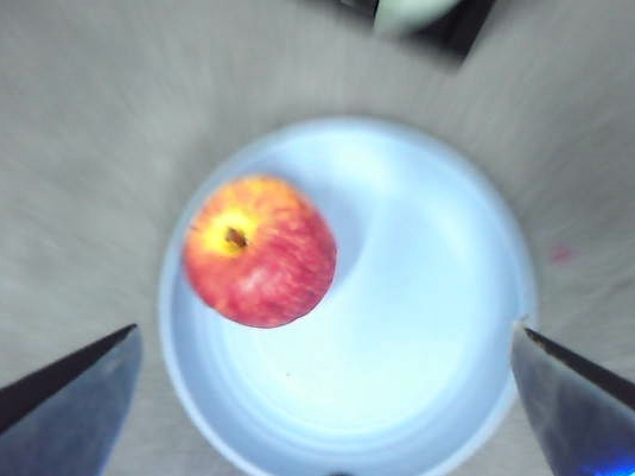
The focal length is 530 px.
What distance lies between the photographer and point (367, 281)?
1.036ft

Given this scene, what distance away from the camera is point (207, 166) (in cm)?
32.6

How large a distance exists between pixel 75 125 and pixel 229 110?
0.092 metres

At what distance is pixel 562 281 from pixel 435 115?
126 mm

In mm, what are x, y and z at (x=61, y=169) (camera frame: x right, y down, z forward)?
(-152, -41, 324)

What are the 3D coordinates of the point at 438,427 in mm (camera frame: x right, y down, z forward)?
(69, 109, 305)

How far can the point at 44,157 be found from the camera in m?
0.325

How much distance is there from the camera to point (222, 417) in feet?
0.996

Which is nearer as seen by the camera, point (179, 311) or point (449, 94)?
point (179, 311)

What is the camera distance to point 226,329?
1.028 feet

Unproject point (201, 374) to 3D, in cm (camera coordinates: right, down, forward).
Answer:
(-6.7, 7.8, 31.0)

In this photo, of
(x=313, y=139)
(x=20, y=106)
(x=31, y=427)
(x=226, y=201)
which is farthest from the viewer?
(x=20, y=106)

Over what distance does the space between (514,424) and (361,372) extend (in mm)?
93

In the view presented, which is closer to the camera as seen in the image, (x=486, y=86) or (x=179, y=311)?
(x=179, y=311)

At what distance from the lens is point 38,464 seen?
3.51 inches

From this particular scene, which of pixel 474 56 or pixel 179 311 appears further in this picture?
pixel 474 56

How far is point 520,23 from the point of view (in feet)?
1.094

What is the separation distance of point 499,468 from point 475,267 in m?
0.114

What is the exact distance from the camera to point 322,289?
260 mm

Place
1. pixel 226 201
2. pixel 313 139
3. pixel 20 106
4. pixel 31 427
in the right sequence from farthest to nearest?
1. pixel 20 106
2. pixel 313 139
3. pixel 226 201
4. pixel 31 427

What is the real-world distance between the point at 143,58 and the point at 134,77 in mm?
13

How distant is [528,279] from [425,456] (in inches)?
4.64

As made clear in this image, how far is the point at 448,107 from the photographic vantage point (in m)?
0.329
